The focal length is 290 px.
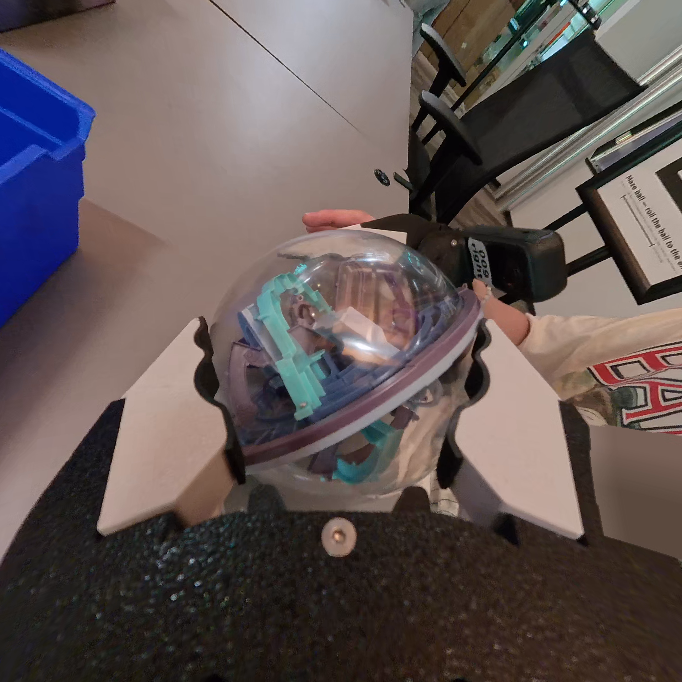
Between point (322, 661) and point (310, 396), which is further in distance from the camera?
point (310, 396)

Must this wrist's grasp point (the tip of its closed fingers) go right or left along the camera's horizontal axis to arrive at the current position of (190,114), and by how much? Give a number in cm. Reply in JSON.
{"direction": "left", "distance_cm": 15.8}

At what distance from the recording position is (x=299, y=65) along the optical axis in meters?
0.474

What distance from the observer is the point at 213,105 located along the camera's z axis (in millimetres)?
325

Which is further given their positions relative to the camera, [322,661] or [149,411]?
[149,411]

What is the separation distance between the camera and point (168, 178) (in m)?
0.259

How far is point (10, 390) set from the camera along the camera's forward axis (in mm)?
157

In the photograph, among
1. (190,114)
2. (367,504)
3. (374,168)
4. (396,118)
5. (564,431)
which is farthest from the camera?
(396,118)

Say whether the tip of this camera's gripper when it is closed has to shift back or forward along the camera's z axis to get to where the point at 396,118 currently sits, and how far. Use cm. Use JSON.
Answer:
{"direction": "forward", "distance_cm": 48.4}

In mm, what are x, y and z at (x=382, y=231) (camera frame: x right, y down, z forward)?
(31, -84, 219)

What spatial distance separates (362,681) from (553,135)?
1154mm

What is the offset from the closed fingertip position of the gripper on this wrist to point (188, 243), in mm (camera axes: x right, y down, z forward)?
(-132, -70, 95)

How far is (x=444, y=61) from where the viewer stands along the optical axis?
1001mm

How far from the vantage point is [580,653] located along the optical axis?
0.038 meters

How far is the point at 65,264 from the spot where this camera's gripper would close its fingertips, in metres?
0.193

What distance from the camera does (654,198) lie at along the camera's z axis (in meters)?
0.463

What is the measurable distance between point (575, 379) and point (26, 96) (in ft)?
1.649

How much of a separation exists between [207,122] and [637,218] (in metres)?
0.661

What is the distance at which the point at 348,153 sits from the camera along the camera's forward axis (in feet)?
1.491

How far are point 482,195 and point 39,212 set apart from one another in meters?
3.931

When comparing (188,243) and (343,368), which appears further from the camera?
(188,243)

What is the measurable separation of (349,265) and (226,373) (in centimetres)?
7.3

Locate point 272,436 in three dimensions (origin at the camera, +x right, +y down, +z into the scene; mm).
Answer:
(-26, 36, 108)

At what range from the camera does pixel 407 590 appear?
0.144 feet

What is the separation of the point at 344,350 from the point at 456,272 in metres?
0.182

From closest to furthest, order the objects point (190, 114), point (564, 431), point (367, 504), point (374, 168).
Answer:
1. point (564, 431)
2. point (367, 504)
3. point (190, 114)
4. point (374, 168)

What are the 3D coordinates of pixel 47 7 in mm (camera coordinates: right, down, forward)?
(-246, -279, 239)
